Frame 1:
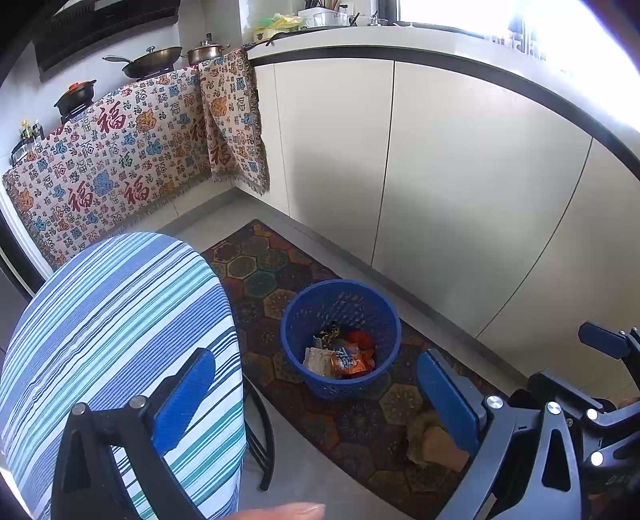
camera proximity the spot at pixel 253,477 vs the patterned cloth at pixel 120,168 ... The spot at pixel 253,477
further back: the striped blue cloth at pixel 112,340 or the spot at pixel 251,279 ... The spot at pixel 251,279
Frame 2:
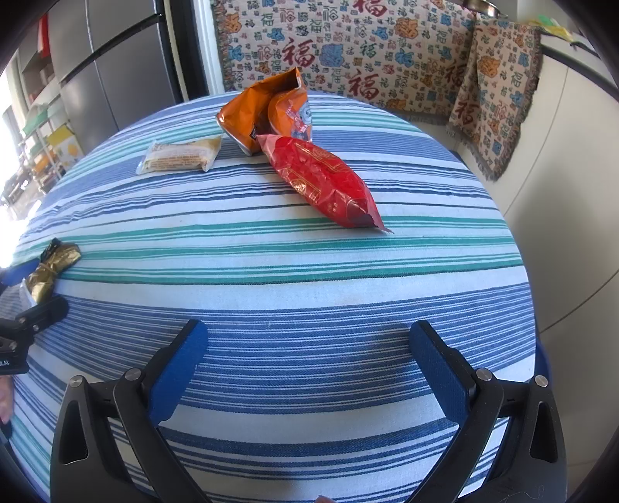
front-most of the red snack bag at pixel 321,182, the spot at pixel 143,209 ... The red snack bag at pixel 321,182
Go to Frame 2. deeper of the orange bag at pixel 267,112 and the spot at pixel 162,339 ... The orange bag at pixel 267,112
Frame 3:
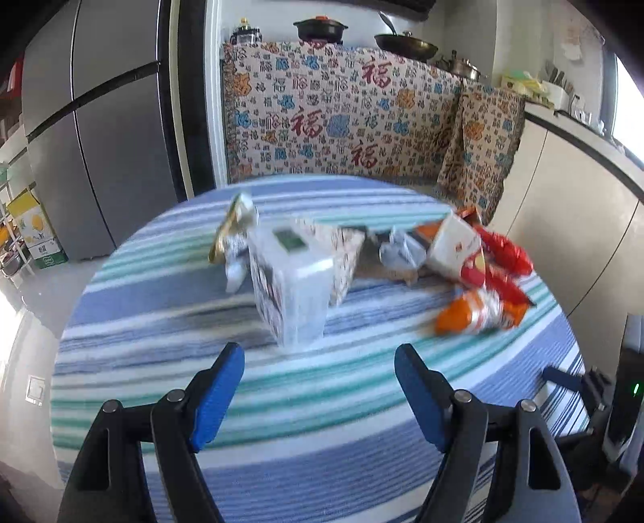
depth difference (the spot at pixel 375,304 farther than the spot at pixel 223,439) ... 10.2 cm
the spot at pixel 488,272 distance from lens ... 24.5 cm
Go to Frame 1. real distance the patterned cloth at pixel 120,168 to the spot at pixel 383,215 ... 102.6 cm
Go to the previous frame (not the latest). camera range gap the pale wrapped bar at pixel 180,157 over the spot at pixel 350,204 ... 5.5 cm
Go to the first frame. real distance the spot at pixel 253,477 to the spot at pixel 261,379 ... 30.0 cm
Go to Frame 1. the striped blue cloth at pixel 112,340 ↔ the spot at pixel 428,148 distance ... 66.9 cm
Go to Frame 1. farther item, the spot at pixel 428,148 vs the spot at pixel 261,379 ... The spot at pixel 261,379
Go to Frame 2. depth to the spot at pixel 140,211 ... 17.2 cm
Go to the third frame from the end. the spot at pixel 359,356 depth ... 63.5 cm
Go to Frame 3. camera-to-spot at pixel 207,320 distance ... 20.9 cm
